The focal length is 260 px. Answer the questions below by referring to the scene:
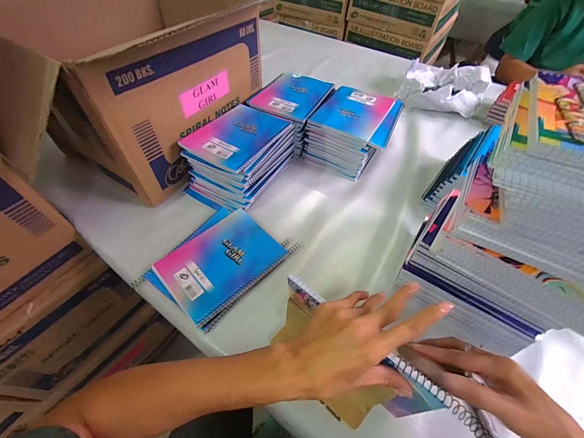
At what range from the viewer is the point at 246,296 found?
460 millimetres

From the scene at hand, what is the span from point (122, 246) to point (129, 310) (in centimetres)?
38.8

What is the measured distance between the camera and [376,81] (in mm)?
969

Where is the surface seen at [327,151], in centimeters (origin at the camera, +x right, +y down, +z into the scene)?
(9.0, -16.9, 65.3)

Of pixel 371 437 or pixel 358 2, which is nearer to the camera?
pixel 371 437

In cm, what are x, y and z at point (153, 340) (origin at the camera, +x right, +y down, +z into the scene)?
(-50.4, 44.0, 94.9)

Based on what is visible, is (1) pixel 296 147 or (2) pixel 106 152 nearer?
(2) pixel 106 152

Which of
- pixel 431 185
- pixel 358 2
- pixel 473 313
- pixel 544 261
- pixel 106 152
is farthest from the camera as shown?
pixel 358 2

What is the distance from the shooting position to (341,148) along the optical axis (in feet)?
2.04

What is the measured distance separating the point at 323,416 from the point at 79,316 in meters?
0.63

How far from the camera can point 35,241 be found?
1.679ft

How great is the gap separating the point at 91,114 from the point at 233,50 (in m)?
0.32

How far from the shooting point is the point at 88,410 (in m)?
0.25

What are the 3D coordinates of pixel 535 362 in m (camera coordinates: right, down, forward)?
(0.392, 0.230, 0.421)

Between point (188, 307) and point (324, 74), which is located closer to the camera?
point (188, 307)

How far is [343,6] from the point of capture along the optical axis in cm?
128.3

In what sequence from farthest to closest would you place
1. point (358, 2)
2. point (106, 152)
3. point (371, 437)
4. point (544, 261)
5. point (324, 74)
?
point (358, 2)
point (324, 74)
point (106, 152)
point (371, 437)
point (544, 261)

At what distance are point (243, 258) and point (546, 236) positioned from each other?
0.42 meters

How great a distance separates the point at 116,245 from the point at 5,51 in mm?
368

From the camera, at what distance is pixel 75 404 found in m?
0.26

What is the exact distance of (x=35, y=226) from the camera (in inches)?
19.56

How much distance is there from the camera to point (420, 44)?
3.930ft

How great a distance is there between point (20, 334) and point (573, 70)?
1630mm
